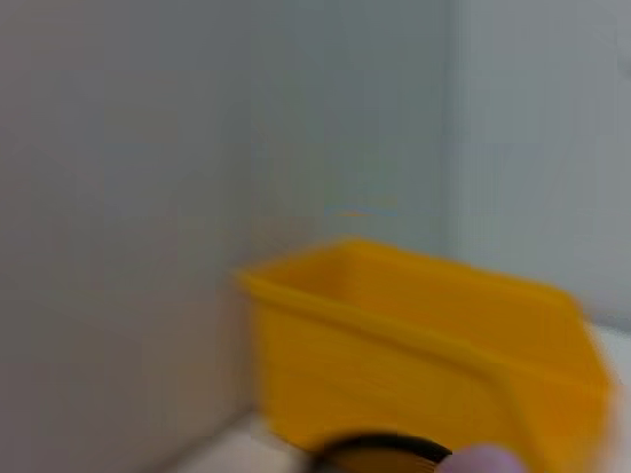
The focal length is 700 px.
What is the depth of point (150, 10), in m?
0.453
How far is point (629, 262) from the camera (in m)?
0.767
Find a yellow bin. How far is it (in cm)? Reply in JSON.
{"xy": [378, 336], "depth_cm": 44.2}
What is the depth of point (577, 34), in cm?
75.5
